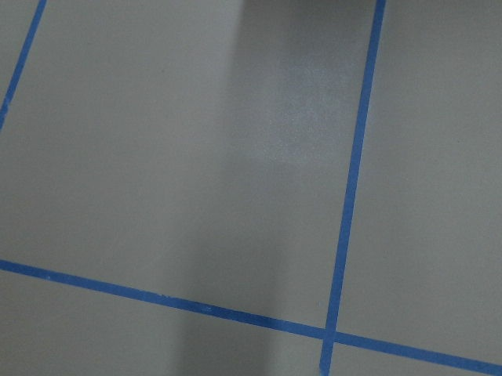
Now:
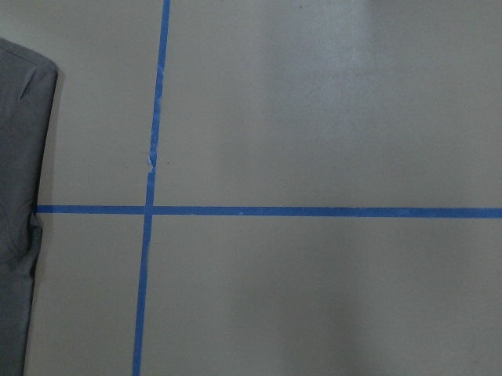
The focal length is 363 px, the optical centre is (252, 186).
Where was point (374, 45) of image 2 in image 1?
[221, 129]
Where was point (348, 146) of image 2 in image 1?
[171, 228]
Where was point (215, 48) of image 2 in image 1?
[66, 92]
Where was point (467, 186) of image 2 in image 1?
[271, 294]
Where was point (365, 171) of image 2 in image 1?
[180, 258]
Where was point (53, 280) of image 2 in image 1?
out of view
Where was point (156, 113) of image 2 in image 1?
out of view
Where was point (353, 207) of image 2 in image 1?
[160, 294]
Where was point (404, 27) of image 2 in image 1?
[253, 117]
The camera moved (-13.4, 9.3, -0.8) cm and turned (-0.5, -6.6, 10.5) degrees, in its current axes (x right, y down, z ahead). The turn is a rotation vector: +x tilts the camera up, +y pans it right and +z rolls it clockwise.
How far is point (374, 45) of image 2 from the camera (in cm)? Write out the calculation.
Same point in image 1: (221, 129)
Lens distortion: small
Corrected for the turn = (221, 129) rotated by (0.5, 6.6, -10.5) degrees = (253, 129)
Disparity in x = 253 − 374 = -121 px
Pixels from centre = 253 − 252 = 1 px
Depth = (focal length × move right − pixels from centre × move ahead) / disparity = (363 × (-13.4) − 1 × (-0.8)) / (-121) = (-4864.2 − (-0.8)) / (-121) = -4863.4 / (-121) = 40.2 cm
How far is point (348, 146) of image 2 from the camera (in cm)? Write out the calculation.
Same point in image 1: (171, 228)
Lens distortion: small
Corrected for the turn = (171, 228) rotated by (0.5, 6.6, -10.5) degrees = (222, 234)
Disparity in x = 222 − 348 = -126 px
Pixels from centre = 222 − 252 = -30 px
Depth = (focal length × move right − pixels from centre × move ahead) / disparity = (363 × (-13.4) − (-30) × (-0.8)) / (-126) = (-4864.2 − 24) / (-126) = -4888.2 / (-126) = 38.8 cm
